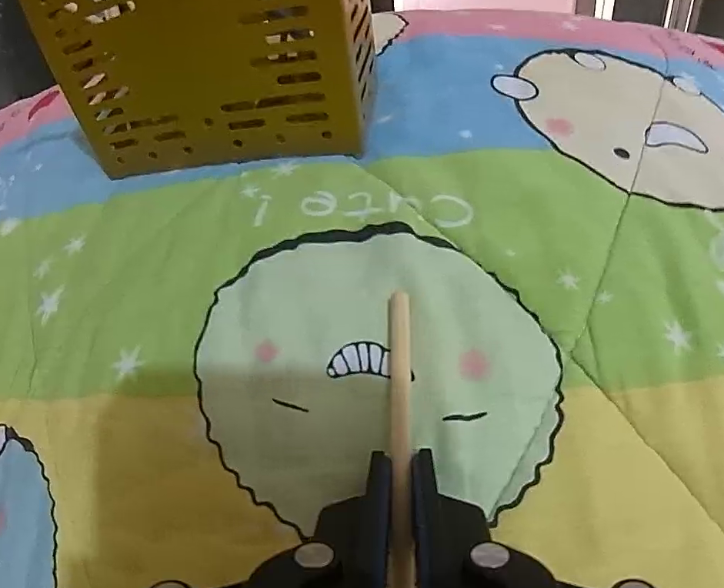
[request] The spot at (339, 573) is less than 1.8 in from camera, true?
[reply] No.
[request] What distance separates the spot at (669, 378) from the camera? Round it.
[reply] Approx. 5 in.
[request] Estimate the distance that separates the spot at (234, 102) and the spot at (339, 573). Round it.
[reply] Approx. 8 in.
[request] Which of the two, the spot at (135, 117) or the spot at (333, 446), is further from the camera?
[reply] The spot at (135, 117).
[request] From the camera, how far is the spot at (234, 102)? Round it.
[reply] Approx. 8 in.
